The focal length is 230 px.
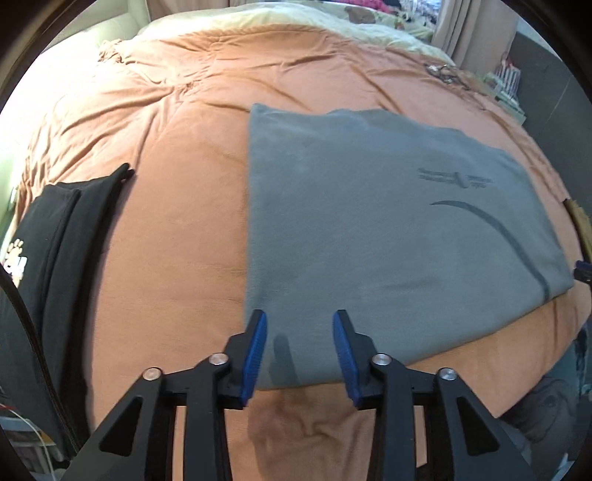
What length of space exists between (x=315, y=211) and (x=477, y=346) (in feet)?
0.678

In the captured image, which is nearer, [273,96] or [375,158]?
[375,158]

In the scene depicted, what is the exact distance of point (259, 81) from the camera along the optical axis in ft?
1.190

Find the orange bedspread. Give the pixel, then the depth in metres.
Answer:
(166, 167), 0.237 metres

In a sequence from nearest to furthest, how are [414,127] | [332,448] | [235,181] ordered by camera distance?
1. [332,448]
2. [235,181]
3. [414,127]

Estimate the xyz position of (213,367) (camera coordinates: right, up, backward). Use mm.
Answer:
(-29, -39, -69)

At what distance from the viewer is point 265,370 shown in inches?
5.66

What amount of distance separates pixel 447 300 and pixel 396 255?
0.067 meters

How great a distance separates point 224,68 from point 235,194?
0.493m

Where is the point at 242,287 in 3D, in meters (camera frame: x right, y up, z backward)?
(-0.043, -0.025, -0.174)

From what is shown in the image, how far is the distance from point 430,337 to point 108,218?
1.161 feet

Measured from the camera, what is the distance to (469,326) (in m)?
0.161

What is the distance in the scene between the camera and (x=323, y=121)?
0.881 feet

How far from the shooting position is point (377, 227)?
0.655ft

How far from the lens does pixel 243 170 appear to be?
231mm

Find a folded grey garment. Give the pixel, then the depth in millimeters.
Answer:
(370, 240), 193 millimeters

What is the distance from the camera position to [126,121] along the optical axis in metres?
0.308

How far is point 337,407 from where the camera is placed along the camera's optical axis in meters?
0.135

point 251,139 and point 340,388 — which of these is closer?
point 340,388

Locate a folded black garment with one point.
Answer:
[54, 240]
